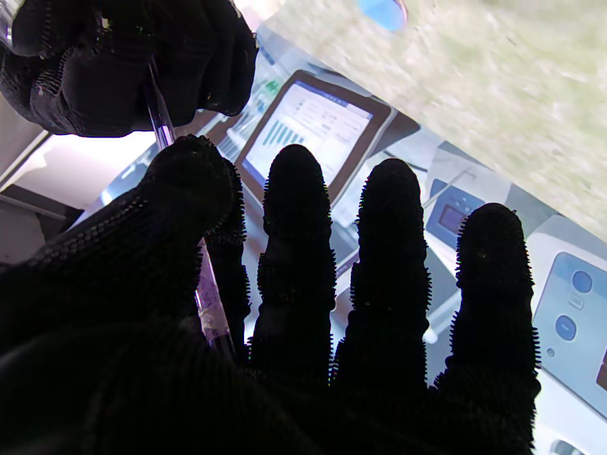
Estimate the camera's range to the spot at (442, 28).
The camera is 363 millimeters from the spot at (442, 28).

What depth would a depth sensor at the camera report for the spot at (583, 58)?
262 millimeters.

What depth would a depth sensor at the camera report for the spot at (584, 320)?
The camera is 490 millimeters from the spot at (584, 320).

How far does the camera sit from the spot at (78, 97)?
Its depth is about 130 millimeters.

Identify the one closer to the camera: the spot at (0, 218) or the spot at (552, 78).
Pretty sure it's the spot at (552, 78).

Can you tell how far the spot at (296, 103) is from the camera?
It's about 970 millimeters away.

